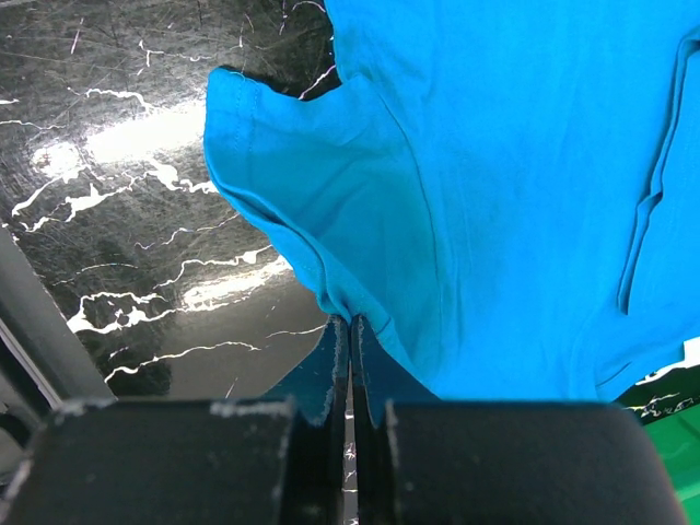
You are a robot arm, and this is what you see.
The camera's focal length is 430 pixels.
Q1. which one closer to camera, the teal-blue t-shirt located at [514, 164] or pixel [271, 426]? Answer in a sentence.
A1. Pixel [271, 426] is nearer.

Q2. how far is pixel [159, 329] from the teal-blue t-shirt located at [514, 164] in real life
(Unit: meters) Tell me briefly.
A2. 0.213 m or so.

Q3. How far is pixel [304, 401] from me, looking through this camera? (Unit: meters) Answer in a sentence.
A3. It's about 0.076 m away.

